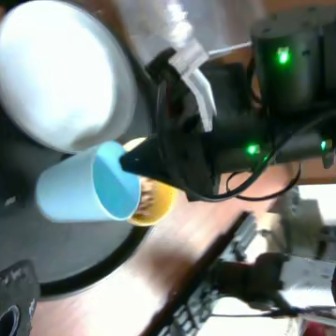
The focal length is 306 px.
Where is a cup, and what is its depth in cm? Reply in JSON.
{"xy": [89, 182], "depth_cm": 27.3}
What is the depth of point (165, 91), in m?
0.260
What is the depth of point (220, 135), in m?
0.269
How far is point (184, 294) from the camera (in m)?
0.523
